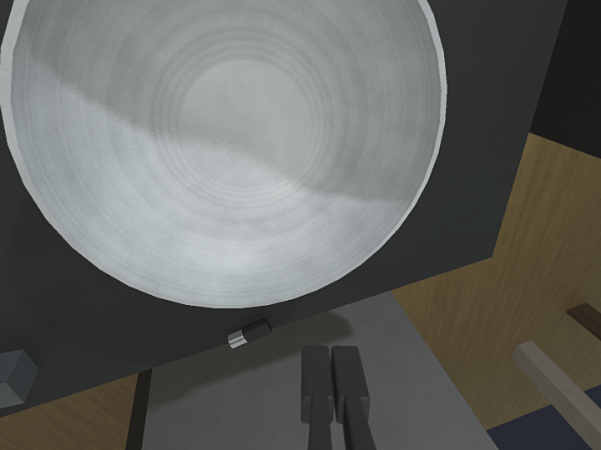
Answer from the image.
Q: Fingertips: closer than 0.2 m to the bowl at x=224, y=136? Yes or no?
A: Yes.
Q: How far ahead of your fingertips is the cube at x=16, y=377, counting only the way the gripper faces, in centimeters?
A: Around 8.4 cm forward.
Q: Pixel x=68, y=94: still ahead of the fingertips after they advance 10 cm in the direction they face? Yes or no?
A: No.
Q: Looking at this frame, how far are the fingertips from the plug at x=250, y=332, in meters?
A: 0.185 m in a straight line.
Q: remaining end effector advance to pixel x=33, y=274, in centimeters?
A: 9.1 cm ahead.
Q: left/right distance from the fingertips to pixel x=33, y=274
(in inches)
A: Probably 7.5 in to the left.
